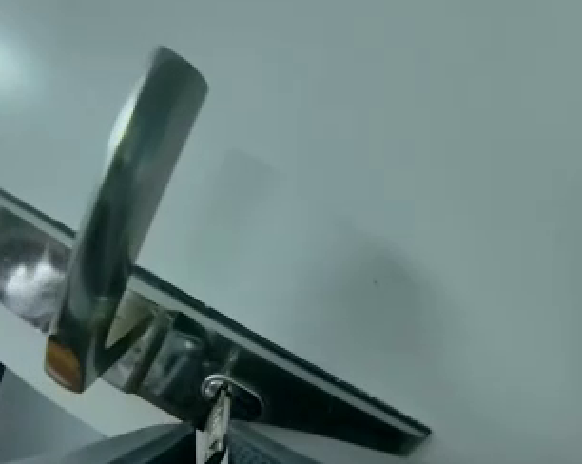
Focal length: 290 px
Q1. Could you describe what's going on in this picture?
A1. A shiny metal lever handle is mounted on a long metal plate against a plain, pale surface. Below the handle, a key sits at the lock. Dark parts of what is probably the gripper show along the bottom edge.

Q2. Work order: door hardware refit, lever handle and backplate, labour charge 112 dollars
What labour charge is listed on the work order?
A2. 112 dollars

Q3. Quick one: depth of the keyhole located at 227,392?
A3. 13.7 centimetres

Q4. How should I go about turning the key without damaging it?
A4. Grip it firmly, keep it straight in the lock, and turn it gently without forcing it.

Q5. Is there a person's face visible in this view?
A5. No, there isn't.

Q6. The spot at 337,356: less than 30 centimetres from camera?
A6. yep

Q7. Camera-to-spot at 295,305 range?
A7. 14.8 centimetres

